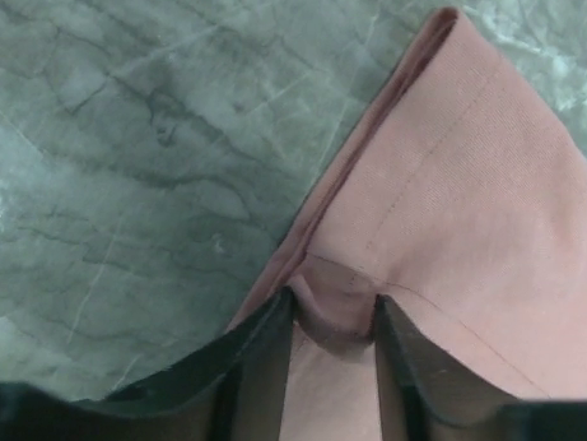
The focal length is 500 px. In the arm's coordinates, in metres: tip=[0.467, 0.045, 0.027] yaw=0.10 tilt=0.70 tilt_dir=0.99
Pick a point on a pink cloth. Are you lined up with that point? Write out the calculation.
Pink cloth: at (460, 205)
Spot straight below the gripper: (319, 291)
Error right in the picture ≈ 0.050 m
Error up in the picture ≈ 0.022 m
Picture right, in the arm's axes = (cos(yaw), sin(yaw)) = (cos(0.10), sin(0.10)) = (0.995, 0.100)
Picture up, in the arm's axes = (-sin(yaw), cos(yaw)) = (-0.100, 0.995)
Move = error right · picture right + error up · picture up = 0.050 · (0.995, 0.100) + 0.022 · (-0.100, 0.995) = (0.048, 0.027) m
Goal = tip + move = (0.467, 0.045) + (0.048, 0.027) = (0.515, 0.072) m
Length of the move = √(0.048² + 0.027²) = 0.055 m
Lined up (within 0.02 m)? 0.055 ≥ 0.02, so no
